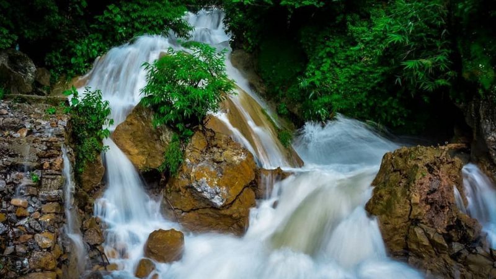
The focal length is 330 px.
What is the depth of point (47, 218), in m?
3.69
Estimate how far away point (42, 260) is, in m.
3.47
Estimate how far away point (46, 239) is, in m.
3.57
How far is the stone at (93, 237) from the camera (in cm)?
442.6
